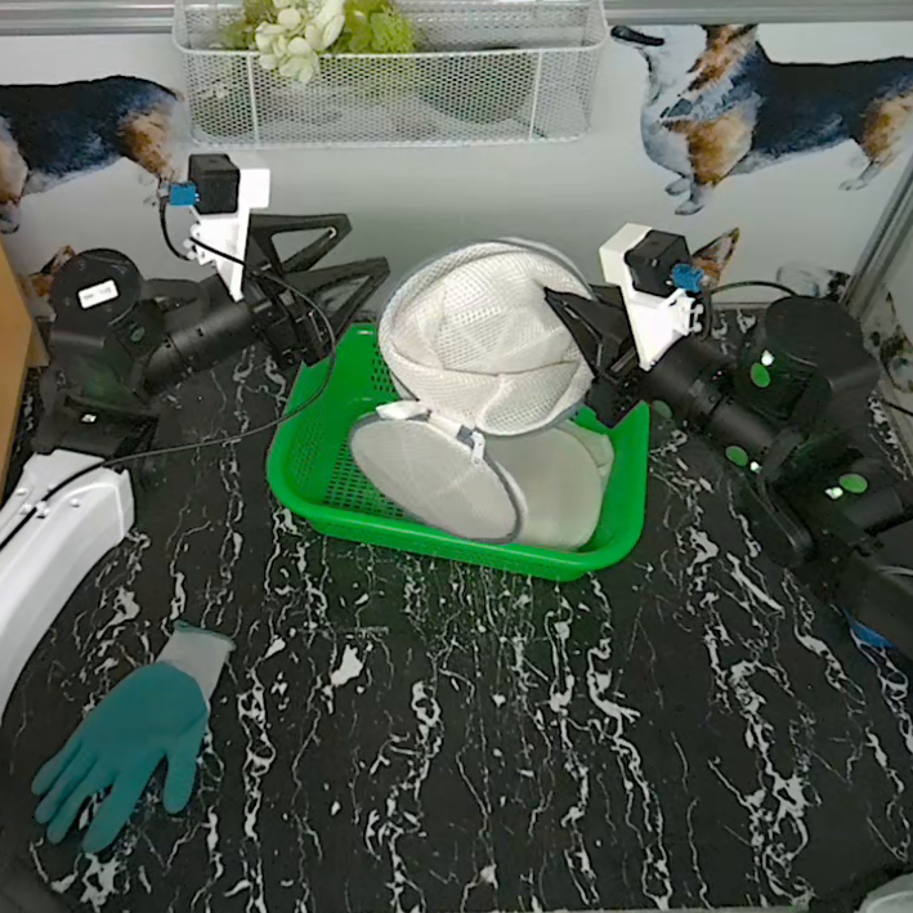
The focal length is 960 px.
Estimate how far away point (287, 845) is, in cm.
83.6
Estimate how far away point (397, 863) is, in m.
0.824
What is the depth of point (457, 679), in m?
0.928
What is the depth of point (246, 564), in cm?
101.6
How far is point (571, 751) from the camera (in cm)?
88.6
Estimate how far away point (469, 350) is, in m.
0.698
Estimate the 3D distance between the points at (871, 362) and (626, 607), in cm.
49.5
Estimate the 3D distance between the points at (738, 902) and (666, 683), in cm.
19.2
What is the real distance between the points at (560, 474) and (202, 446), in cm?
40.9
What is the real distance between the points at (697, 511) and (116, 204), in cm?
75.4
